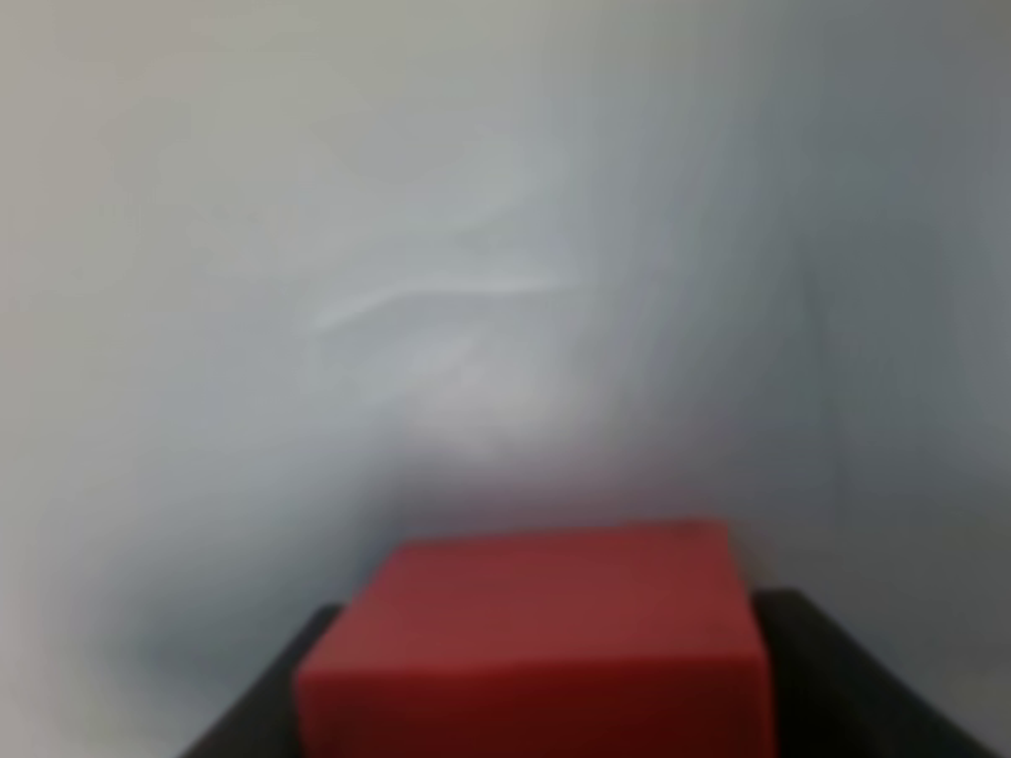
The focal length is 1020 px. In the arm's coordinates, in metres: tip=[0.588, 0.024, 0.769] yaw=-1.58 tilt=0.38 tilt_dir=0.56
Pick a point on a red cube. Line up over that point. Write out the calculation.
Red cube: at (530, 654)
Spot straight below the gripper: (537, 648)
Error right in the image ≈ 0.003 m
Error up in the image ≈ 0.006 m
Image right, in the arm's axes = (cos(yaw), sin(yaw)) = (cos(-1.58), sin(-1.58)) = (-0.009, -1.000)
Image up, in the arm's axes = (-sin(yaw), cos(yaw)) = (1.000, -0.009)
Move = error right · image right + error up · image up = 0.003 · (-0.009, -1.000) + 0.006 · (1.000, -0.009) = (0.006, -0.003) m
Goal = tip + move = (0.588, 0.024) + (0.006, -0.003) = (0.594, 0.021) m
Length of the move = √(0.006² + (-0.003)²) = 0.007 m
Lined up already (within 0.02 m)? 0.007 < 0.02, so yes
